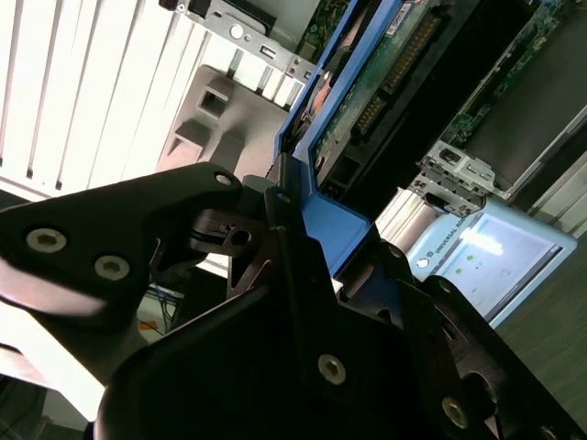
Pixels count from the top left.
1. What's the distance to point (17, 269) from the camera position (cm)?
6.1 cm.
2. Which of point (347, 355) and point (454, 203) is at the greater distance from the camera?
Point (454, 203).
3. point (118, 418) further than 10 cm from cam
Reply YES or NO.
NO.
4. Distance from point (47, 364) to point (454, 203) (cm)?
38.8 cm.
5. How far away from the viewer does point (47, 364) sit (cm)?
6.7 cm.
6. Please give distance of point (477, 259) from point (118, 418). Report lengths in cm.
57.9 cm.
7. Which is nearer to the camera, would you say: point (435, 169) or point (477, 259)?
Point (435, 169).
